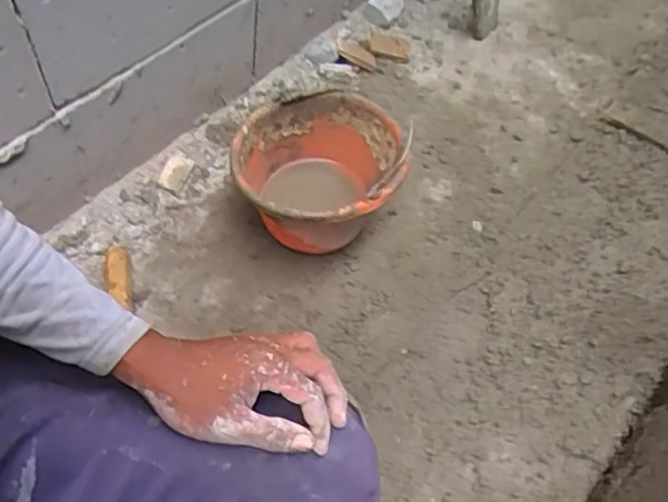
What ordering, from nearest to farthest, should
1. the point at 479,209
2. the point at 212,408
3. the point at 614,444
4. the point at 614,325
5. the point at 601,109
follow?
the point at 212,408
the point at 614,444
the point at 614,325
the point at 479,209
the point at 601,109

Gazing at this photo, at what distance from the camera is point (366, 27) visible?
3.887 feet

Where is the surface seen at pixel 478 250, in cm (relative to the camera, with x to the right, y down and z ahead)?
(23.0, -0.1, 98.8)

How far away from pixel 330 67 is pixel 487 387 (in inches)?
24.55

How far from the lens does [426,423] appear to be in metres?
0.833

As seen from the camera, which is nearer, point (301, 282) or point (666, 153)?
point (301, 282)

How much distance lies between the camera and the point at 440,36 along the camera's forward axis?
3.941ft

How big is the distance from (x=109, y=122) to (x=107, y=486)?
54.2 cm

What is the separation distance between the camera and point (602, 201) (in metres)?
1.053

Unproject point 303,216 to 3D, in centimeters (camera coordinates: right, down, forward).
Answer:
(-3.9, -4.4, 80.3)

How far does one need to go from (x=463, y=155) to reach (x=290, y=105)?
350 mm

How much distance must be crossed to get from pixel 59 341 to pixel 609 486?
0.647m

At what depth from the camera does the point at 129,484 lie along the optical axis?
1.503 feet

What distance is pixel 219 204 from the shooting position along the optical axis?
0.989m

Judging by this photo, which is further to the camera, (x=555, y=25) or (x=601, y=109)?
(x=555, y=25)

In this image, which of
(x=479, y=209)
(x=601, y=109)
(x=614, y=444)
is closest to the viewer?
(x=614, y=444)

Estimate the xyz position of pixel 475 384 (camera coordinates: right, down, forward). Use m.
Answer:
(0.197, 0.185, 0.865)

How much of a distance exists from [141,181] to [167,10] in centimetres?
28.3

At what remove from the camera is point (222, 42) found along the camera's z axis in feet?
3.059

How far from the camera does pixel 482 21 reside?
1188 mm

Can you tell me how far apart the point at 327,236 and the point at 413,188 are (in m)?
0.225

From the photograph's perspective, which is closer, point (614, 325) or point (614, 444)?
point (614, 444)

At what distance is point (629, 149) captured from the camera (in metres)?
1.122
